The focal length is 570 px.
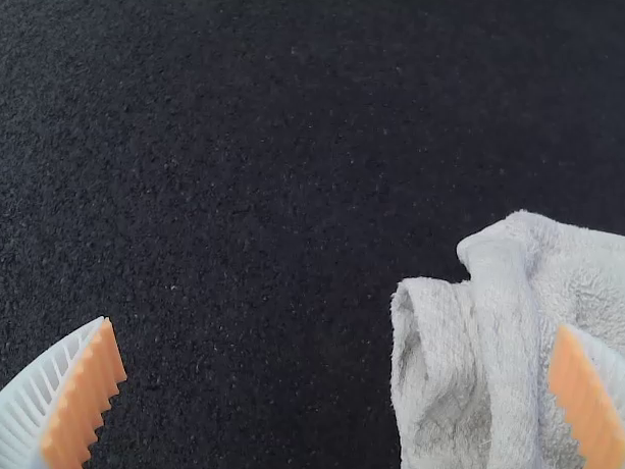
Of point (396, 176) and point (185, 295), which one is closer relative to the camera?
point (185, 295)

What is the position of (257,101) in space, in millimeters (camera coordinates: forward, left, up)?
(194, 20, 47)

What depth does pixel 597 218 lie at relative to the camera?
194mm

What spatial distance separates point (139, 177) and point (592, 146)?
0.582 feet

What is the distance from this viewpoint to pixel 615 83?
0.223m

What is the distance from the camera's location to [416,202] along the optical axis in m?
0.187

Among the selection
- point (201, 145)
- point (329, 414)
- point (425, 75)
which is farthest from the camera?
point (425, 75)

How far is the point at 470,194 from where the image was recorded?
0.191 meters

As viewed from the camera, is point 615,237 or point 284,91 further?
point 284,91

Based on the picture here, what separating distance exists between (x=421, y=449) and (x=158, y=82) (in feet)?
0.505

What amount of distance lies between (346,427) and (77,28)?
0.604 feet

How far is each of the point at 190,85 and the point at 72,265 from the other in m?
0.077

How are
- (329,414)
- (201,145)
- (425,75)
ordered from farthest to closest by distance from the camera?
1. (425,75)
2. (201,145)
3. (329,414)

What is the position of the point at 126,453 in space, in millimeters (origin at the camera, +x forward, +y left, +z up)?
(148, 56, -65)

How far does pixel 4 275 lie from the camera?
0.161m

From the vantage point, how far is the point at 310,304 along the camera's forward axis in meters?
0.171

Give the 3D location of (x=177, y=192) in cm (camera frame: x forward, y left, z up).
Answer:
(17.9, 4.4, 1.4)

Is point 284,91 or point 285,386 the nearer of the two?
point 285,386

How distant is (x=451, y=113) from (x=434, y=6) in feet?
0.191

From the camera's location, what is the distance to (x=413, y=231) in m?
0.183

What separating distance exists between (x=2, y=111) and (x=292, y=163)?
119 mm

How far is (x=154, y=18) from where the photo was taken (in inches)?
8.01

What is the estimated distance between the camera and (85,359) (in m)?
0.106
